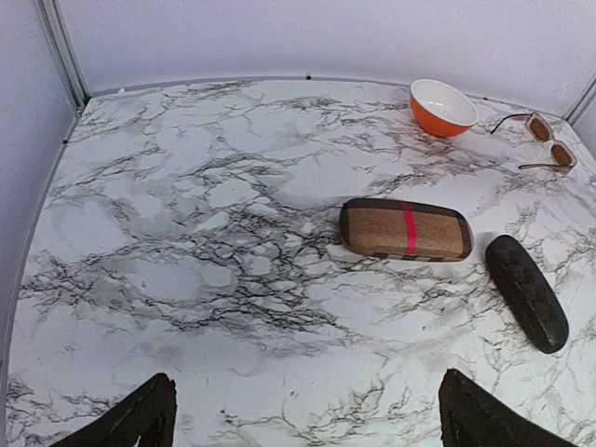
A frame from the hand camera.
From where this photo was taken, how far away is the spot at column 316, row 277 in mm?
313
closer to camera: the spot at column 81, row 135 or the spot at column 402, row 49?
spot at column 81, row 135
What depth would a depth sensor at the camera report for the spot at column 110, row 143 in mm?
383
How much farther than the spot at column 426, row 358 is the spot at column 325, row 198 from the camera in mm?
90
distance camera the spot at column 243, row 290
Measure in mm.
297
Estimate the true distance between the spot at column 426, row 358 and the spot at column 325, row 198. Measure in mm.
209
